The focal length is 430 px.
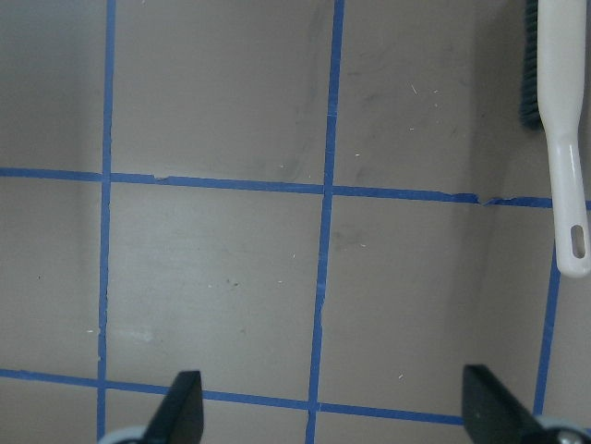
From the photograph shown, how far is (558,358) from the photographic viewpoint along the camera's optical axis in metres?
0.447

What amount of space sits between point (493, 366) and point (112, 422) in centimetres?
43.6

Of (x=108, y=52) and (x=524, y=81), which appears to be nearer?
(x=524, y=81)

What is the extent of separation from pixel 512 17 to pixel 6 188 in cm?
57.1

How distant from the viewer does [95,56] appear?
0.461m

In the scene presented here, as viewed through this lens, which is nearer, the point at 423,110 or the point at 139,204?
the point at 423,110

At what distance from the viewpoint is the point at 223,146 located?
18.02 inches

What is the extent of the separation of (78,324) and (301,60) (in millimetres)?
386

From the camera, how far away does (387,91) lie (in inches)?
17.21

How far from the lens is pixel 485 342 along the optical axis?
45.2cm

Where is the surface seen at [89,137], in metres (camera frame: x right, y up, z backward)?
(-0.228, 0.095, -0.471)

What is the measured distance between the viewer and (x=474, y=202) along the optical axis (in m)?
0.440

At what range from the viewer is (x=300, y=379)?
475mm

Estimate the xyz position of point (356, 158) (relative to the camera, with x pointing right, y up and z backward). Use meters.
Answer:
(0.063, 0.068, -0.446)

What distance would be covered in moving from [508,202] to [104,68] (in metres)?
0.448

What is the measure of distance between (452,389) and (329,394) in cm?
13.2

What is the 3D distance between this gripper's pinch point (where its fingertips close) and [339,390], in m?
0.338

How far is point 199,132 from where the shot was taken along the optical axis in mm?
459

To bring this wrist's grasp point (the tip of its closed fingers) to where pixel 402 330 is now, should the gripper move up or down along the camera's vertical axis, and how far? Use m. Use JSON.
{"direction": "down", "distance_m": 0.057}

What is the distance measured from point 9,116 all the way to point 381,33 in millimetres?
416

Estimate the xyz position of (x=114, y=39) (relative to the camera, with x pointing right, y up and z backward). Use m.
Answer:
(-0.195, 0.197, -0.458)

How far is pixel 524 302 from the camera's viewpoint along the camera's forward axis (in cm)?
44.4

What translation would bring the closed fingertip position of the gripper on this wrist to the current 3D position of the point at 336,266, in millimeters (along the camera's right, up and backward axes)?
(30, 12, -299)

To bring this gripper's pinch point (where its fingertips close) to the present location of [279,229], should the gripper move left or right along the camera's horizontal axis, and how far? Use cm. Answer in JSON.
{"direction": "left", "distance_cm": 3.1}
